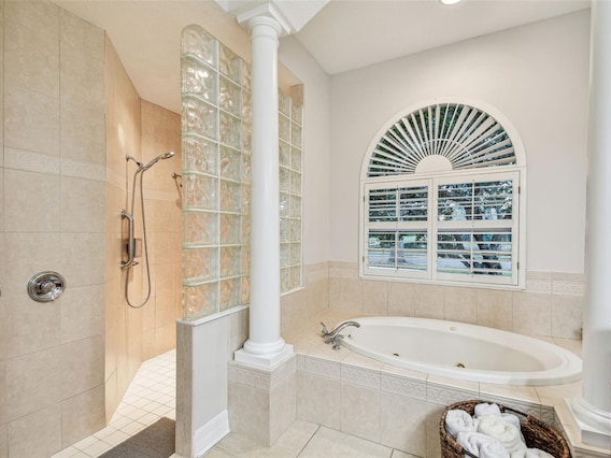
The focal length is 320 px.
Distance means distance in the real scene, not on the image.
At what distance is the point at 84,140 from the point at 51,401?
4.84 ft

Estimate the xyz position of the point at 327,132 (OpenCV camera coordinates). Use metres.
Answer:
(0.21, -0.94, 3.07)

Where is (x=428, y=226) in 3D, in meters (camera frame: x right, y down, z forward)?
(1.03, -0.02, 2.63)

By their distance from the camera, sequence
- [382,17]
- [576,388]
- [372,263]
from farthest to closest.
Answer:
[372,263]
[382,17]
[576,388]

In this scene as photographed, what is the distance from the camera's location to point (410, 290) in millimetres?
2725

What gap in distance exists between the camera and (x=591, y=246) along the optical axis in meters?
1.19

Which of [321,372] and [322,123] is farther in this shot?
[322,123]

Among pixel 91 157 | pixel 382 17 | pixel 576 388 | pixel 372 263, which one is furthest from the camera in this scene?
pixel 372 263

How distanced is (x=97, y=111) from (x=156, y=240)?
1415mm

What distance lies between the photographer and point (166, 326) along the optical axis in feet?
10.4

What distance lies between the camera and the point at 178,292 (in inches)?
129

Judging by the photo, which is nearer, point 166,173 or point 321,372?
point 321,372

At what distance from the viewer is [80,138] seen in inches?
72.6

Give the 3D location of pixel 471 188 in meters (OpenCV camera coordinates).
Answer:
(1.31, -0.32, 2.49)

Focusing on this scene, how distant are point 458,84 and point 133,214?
2933mm

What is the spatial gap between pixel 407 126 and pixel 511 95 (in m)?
0.77

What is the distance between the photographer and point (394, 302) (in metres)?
2.79

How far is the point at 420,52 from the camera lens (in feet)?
8.84

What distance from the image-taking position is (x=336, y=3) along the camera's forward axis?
84.4 inches

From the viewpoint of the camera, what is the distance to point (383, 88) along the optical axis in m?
2.87

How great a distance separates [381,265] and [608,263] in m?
1.78

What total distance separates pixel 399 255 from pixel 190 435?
2005 mm

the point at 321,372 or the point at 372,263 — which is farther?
the point at 372,263
